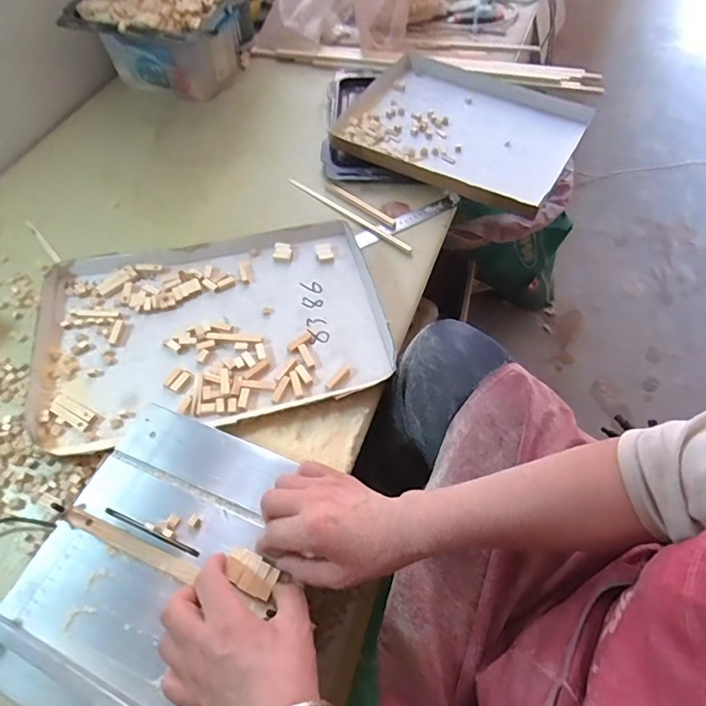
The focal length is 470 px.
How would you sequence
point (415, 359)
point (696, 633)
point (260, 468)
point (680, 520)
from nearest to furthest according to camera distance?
point (696, 633) < point (680, 520) < point (260, 468) < point (415, 359)

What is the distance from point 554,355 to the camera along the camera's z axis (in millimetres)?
1401

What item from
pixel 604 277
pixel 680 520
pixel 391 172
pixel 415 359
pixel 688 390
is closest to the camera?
pixel 680 520

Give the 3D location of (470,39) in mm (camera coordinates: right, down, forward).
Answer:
(273, -730, 1090)

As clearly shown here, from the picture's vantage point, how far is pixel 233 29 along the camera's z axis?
39.30 inches

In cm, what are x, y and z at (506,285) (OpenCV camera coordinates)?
(45.4, -19.9, 138.3)

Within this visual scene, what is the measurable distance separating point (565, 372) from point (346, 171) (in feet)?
2.997

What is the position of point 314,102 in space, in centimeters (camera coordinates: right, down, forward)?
(-8.1, -53.3, 99.6)

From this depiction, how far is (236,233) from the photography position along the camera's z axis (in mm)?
780

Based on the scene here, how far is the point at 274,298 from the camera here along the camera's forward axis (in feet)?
2.275

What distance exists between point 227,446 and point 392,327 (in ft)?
0.976

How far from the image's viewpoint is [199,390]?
1.974ft

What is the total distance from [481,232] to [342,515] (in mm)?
855

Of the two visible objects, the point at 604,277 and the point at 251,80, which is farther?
the point at 604,277

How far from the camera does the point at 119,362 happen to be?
633mm

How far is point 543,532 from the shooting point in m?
0.369

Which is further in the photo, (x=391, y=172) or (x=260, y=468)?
(x=391, y=172)

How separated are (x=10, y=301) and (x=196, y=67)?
22.51 inches

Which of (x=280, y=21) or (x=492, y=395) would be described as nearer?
(x=492, y=395)

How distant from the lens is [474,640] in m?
0.424

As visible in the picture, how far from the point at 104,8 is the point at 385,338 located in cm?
78.2

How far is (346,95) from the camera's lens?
0.995 metres

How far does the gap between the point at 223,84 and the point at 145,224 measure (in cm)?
42.9
